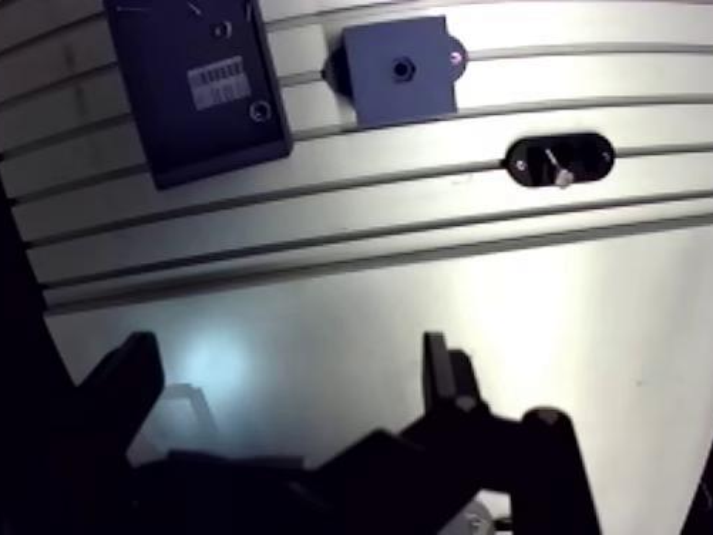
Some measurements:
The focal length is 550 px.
Operator: Camera distance of pixel (114, 290)? Reply in plain English.
Robot: It's roughly 0.531 metres from the lens.
Operator: At what distance from the camera does pixel (557, 64) appear? Reply in plain English.
Robot: That's 0.429 metres.
Operator: For this image, determine the depth of pixel (542, 228). Reply in plain English.
Robot: I'd estimate 0.497 metres.
Operator: What is the depth value of pixel (598, 165)? Reply in plain English.
Robot: I'd estimate 0.439 metres.
Operator: Give me the depth of pixel (211, 258). Reply in plain English.
Robot: Close to 0.518 metres.
Operator: If I'm looking through this camera, how far away is pixel (100, 310)? Reply in plain English.
Robot: Pixel (100, 310) sits about 0.525 metres away.
Operator: depth from camera for pixel (276, 428)
Reply in plain English.
Robot: Depth: 0.588 metres.
